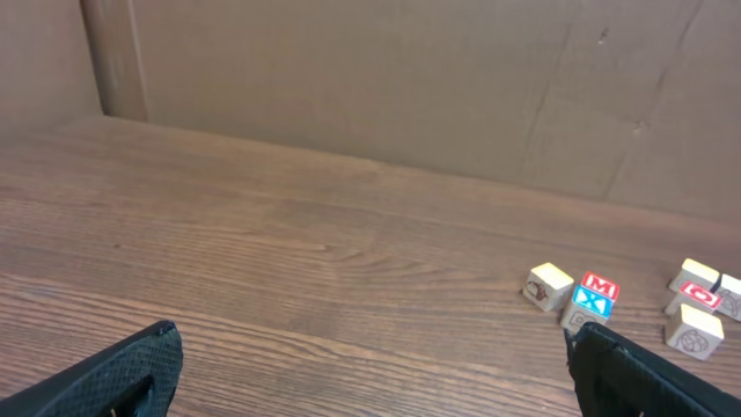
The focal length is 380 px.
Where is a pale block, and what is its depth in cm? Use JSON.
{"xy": [692, 330], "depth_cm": 32.3}
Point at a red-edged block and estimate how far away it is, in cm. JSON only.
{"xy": [595, 283], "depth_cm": 35.6}
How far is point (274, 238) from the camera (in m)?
0.403
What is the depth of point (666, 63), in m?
0.503
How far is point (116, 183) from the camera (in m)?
0.456
